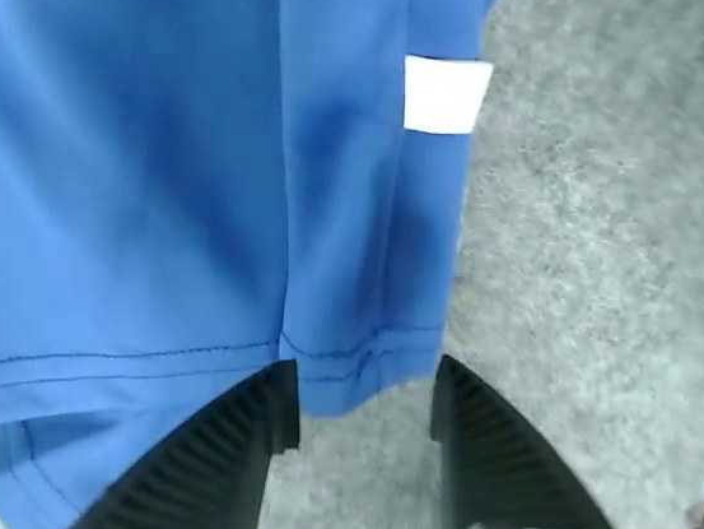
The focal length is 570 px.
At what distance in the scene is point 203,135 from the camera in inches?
5.94

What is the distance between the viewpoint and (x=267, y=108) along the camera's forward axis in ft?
0.487

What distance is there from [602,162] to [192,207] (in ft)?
0.358

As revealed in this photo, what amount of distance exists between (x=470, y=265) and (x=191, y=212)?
78mm

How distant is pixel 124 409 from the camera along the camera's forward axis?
0.167 metres

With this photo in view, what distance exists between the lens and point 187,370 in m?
0.166

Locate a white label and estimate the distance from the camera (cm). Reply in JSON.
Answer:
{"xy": [447, 92], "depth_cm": 13.1}

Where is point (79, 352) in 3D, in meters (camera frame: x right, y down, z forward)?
(-0.079, 0.025, 0.164)

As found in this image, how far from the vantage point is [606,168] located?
15.4 cm

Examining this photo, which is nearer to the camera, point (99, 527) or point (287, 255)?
point (99, 527)

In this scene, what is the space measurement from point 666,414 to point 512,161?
3.47 inches

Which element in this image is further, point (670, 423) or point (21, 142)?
point (670, 423)

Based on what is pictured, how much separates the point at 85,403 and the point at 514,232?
132mm

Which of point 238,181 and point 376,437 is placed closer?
point 238,181

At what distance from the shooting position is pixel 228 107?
14.9cm

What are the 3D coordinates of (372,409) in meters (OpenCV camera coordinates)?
(0.006, 0.044, 0.173)

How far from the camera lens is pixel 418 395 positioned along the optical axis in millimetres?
172

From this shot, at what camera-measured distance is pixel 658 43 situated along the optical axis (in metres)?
0.146
